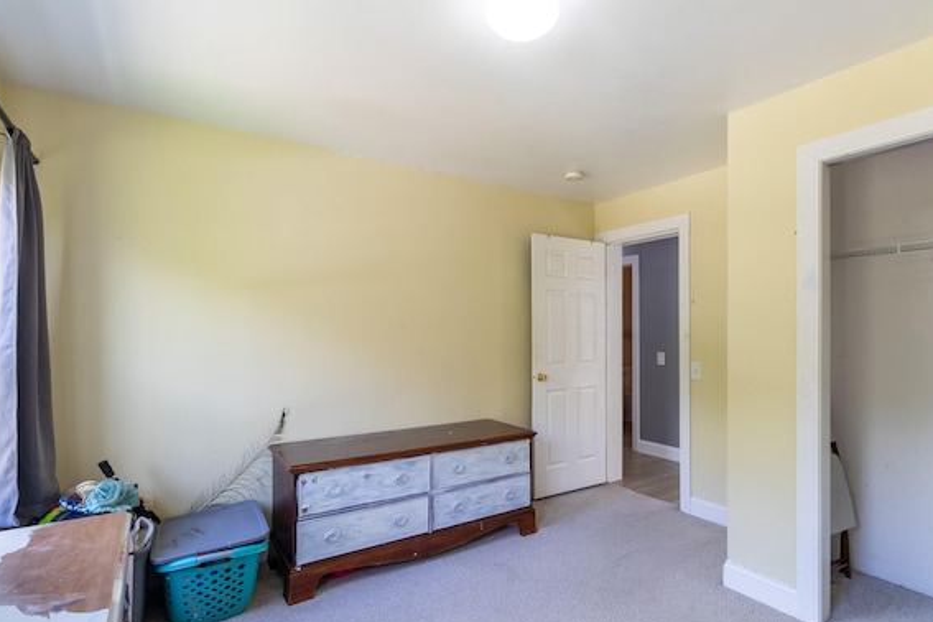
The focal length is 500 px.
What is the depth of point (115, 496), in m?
2.10
